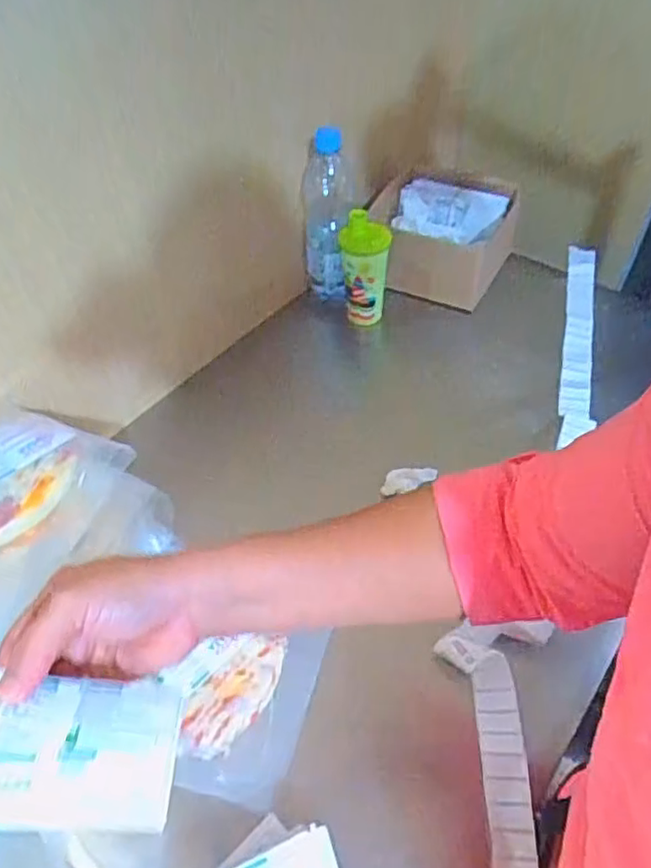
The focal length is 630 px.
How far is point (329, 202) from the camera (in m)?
0.836
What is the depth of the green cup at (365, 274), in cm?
86.0
